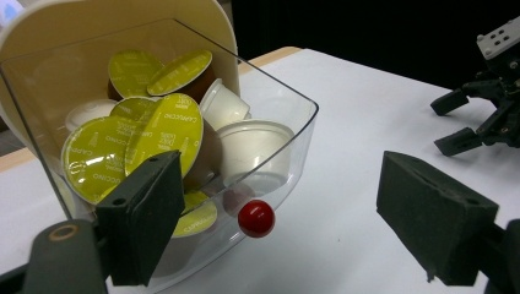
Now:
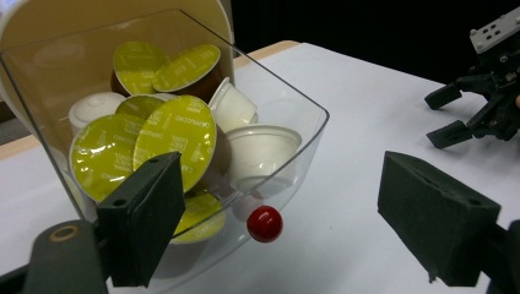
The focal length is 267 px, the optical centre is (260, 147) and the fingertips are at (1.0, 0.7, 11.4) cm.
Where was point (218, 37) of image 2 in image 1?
[214, 43]
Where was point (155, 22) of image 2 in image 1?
[149, 29]
